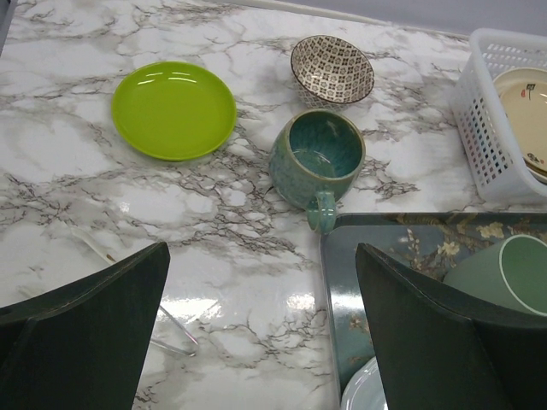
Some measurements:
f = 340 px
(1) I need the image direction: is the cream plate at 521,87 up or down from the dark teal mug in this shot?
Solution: up
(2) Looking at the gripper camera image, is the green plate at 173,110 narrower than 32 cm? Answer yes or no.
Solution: yes
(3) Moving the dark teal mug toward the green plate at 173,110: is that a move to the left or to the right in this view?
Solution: left
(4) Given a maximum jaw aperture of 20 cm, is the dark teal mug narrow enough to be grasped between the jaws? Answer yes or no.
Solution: yes
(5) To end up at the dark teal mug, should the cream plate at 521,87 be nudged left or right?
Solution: left
